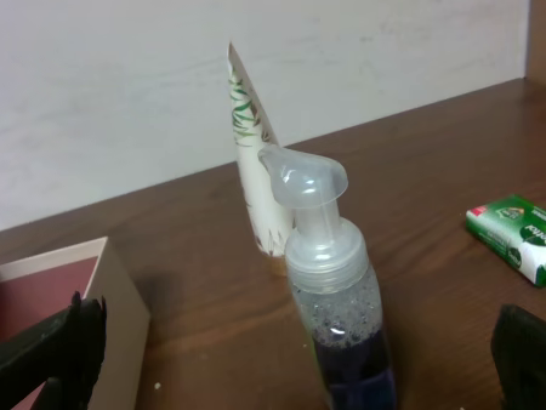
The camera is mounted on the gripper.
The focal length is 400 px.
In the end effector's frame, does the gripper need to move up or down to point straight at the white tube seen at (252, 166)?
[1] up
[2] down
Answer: [2]
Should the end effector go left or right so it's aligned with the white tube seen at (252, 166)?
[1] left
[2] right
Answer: [1]
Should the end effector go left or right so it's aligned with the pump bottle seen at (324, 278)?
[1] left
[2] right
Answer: [2]
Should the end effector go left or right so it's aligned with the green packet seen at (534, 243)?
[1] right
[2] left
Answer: [1]
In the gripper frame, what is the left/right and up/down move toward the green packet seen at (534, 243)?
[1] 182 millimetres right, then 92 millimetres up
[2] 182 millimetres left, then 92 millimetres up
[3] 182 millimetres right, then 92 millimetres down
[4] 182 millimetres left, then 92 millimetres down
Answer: [3]
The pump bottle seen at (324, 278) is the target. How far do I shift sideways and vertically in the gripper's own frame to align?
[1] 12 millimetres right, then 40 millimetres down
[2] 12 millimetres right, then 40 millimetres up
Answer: [1]
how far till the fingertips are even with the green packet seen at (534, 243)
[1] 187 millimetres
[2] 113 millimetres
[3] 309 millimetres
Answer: [1]
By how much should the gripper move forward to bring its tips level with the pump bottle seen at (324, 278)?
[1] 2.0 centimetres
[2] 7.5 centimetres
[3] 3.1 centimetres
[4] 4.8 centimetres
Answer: [2]
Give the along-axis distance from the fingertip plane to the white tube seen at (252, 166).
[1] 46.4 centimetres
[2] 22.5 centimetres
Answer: [2]
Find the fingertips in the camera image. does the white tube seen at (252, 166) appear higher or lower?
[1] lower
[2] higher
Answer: [2]
